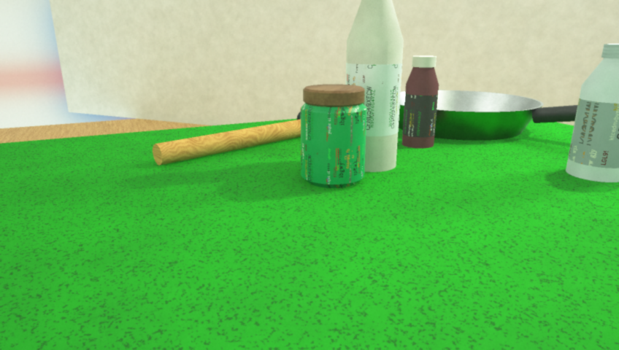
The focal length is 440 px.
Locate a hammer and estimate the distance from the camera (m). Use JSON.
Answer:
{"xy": [225, 141], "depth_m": 0.546}

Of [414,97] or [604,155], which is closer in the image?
[604,155]

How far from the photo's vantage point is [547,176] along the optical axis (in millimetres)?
463

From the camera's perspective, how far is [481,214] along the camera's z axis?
1.207ft

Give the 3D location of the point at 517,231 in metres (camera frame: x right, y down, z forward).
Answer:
(0.160, 0.043, 0.335)

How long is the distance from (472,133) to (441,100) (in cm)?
21.0

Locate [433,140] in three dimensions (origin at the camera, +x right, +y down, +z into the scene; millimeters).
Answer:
(166, -46, 586)

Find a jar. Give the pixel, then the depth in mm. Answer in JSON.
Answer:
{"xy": [333, 135], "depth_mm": 408}

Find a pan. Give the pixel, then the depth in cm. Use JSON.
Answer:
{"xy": [489, 121], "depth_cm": 59.7}

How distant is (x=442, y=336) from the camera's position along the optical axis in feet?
0.718

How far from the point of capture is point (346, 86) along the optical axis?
0.434 meters

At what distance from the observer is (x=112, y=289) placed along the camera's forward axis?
26.0 centimetres

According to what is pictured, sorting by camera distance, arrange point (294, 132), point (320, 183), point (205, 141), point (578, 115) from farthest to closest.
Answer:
point (294, 132)
point (205, 141)
point (578, 115)
point (320, 183)

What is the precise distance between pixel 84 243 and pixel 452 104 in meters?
0.670

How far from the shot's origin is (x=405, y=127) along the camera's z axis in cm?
58.5

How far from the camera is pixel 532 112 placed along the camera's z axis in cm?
61.7

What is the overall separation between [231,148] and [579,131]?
0.393m

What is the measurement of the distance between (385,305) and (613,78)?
0.351 meters

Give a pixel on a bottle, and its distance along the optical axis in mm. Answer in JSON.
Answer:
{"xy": [420, 103], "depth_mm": 562}

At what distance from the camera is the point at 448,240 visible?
321 mm

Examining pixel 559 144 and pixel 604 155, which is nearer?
pixel 604 155
